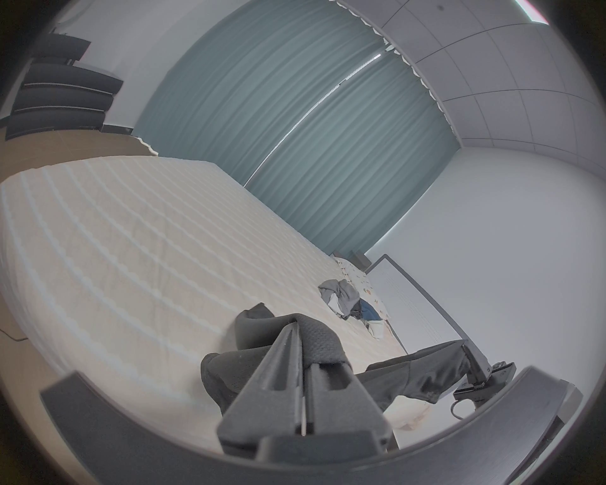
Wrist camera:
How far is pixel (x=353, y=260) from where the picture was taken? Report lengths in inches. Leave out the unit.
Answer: 82.1
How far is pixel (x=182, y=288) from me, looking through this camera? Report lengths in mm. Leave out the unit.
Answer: 303
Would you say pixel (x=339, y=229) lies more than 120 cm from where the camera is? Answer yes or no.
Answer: Yes.
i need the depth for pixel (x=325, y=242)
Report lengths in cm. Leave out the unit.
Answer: 201.0
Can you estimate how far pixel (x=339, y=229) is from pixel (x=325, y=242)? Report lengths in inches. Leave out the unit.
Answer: 9.3
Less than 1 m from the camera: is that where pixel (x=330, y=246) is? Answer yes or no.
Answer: No.
